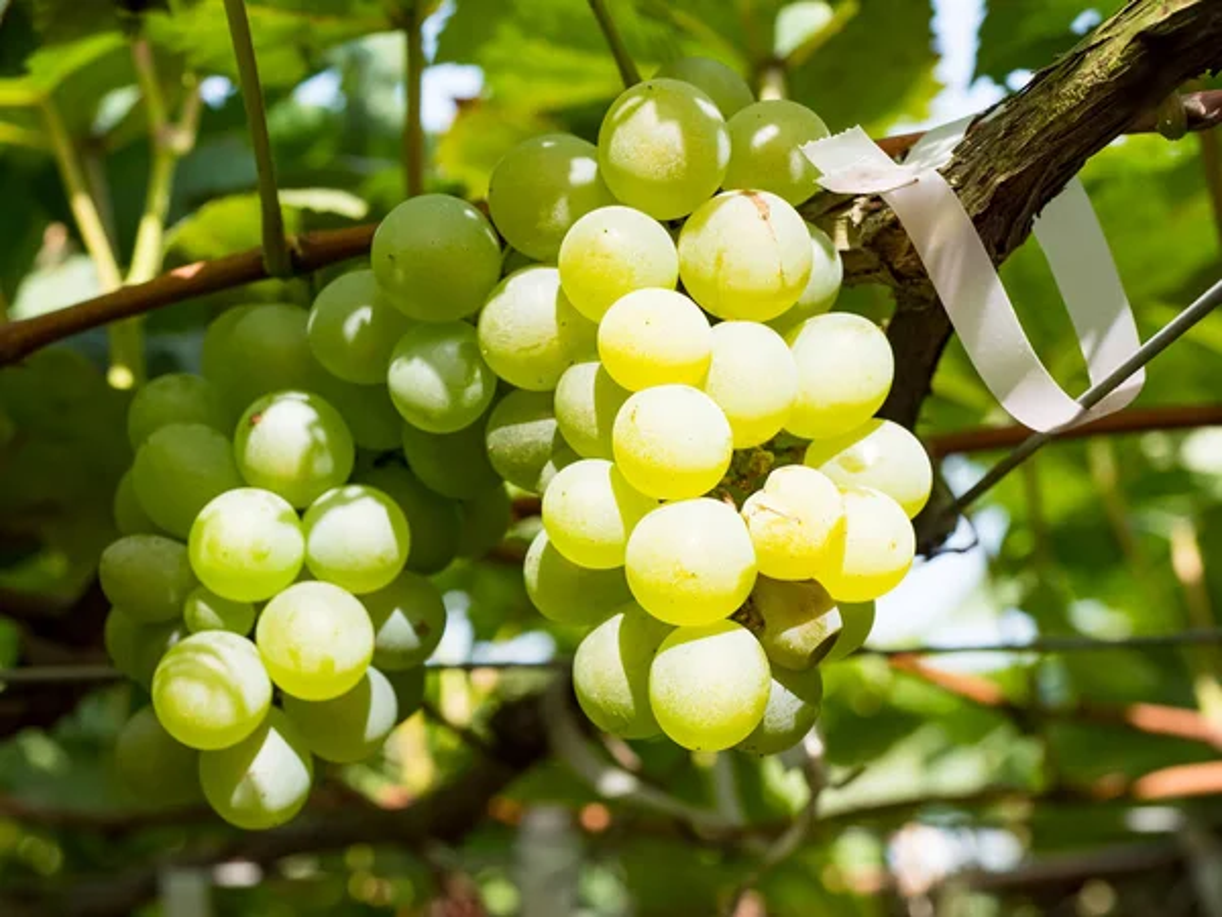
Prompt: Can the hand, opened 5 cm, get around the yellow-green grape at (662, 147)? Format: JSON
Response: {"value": true}

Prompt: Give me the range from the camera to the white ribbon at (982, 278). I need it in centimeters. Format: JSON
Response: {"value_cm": 33.7}

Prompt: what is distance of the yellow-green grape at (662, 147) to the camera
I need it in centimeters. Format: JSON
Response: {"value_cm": 34.7}

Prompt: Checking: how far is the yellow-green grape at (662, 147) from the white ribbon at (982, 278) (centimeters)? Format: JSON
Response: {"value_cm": 5.9}

